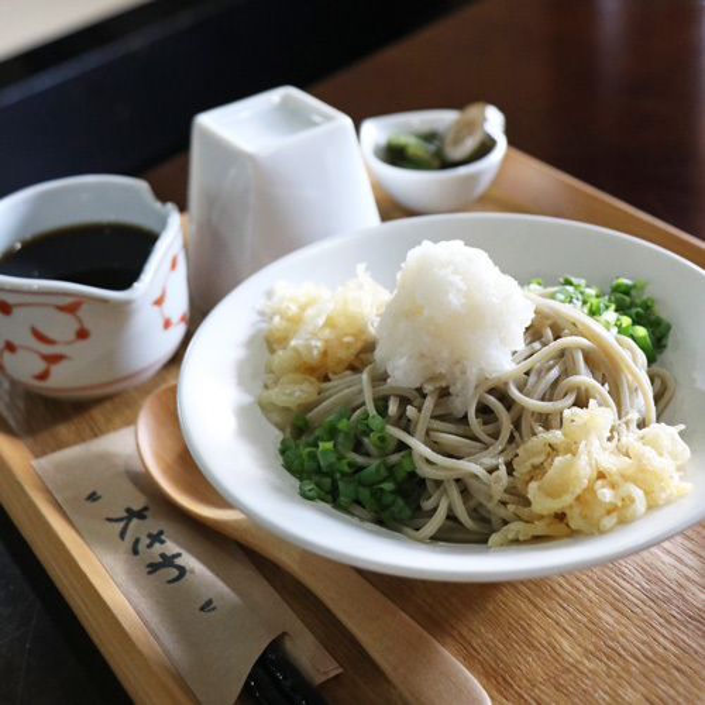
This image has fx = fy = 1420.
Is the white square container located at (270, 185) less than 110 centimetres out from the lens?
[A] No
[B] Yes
B
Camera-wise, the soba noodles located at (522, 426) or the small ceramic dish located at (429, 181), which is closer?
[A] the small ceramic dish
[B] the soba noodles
B
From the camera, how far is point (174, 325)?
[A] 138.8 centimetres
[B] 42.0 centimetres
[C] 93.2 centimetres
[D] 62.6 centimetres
D
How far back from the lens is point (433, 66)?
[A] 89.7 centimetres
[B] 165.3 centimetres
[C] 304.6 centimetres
A
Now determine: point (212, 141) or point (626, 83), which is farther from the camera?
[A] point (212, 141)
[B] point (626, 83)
B
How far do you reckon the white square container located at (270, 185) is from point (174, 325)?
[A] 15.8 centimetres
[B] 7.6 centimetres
B
